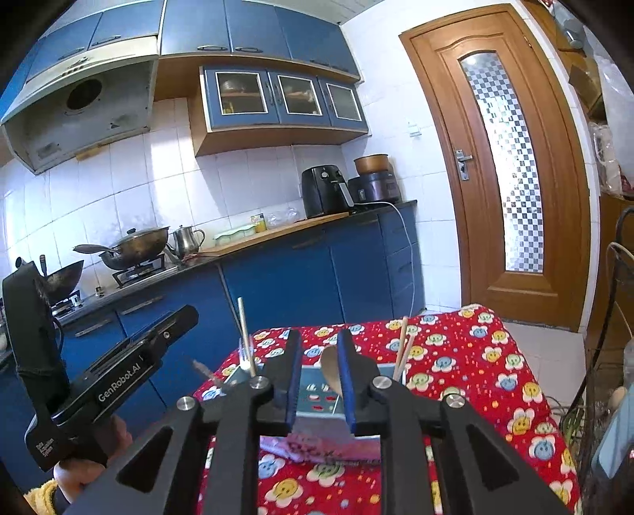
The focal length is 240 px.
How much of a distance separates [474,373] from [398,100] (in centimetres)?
159.6

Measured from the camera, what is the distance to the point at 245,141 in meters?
1.12

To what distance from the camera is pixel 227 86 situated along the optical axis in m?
0.85

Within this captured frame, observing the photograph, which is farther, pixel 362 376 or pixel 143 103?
pixel 143 103

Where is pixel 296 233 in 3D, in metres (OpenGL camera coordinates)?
(-0.082, 0.157, -0.916)

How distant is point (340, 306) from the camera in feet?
3.61

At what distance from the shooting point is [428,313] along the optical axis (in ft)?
5.22

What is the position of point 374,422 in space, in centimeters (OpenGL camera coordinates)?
(1.8, -4.6, -6.4)

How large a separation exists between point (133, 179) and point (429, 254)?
1.80m

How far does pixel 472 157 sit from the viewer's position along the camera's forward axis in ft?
3.38

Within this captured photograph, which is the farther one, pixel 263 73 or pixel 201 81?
pixel 263 73

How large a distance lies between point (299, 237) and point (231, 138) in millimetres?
645

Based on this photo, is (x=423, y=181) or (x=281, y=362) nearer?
(x=281, y=362)

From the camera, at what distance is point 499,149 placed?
897 millimetres

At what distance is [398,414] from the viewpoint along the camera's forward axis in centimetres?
6.1

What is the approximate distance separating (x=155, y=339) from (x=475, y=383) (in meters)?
0.37

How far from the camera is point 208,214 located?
45.85 inches

